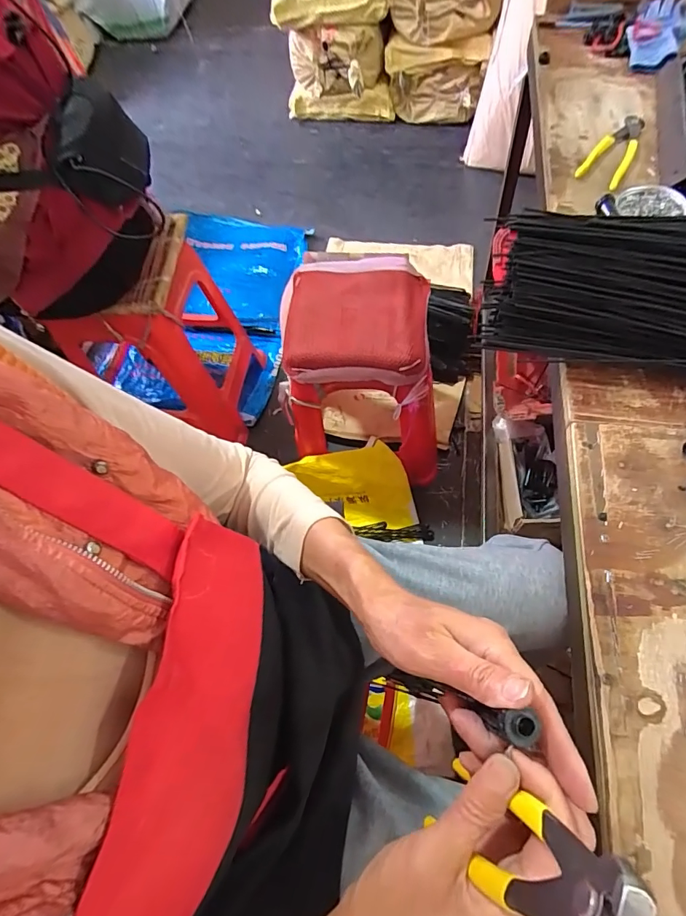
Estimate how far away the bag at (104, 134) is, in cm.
75.2
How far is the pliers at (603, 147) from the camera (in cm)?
63.5
